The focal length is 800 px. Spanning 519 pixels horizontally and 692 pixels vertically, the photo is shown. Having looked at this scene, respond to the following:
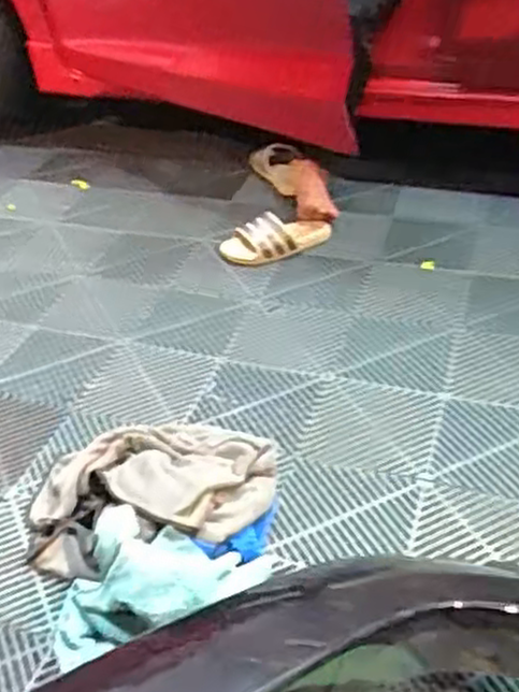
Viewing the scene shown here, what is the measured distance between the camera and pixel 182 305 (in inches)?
62.80

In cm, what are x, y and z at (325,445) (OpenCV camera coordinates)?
(10.2, 15.5, 126.0)

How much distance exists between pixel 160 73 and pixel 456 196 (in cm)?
71.6

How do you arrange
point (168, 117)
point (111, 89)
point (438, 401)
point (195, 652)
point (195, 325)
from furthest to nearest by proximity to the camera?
point (168, 117) → point (111, 89) → point (195, 325) → point (438, 401) → point (195, 652)

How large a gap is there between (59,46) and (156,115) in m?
0.332

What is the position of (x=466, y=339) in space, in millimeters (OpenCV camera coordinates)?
(370, -13, 1449)

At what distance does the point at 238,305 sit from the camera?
1563 mm

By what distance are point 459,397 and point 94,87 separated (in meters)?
1.256

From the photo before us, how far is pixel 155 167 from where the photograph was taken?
6.597 ft

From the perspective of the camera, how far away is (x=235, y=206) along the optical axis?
1878mm

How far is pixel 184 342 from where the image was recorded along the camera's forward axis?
4.799 ft

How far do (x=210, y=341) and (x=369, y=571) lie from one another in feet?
2.381

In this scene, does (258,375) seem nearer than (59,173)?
Yes

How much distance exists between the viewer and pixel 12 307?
5.297ft

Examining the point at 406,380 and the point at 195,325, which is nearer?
the point at 406,380

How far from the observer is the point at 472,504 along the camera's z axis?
1146 mm

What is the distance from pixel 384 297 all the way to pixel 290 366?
0.919 ft

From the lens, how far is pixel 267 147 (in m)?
1.979

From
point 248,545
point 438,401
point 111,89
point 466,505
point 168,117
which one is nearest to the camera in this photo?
point 248,545

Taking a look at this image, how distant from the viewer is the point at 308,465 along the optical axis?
119.4 centimetres

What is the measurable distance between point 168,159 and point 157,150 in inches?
1.62

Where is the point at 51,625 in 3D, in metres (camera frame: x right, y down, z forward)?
(-0.262, 0.351, 1.008)

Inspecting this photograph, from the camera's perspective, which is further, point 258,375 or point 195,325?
point 195,325
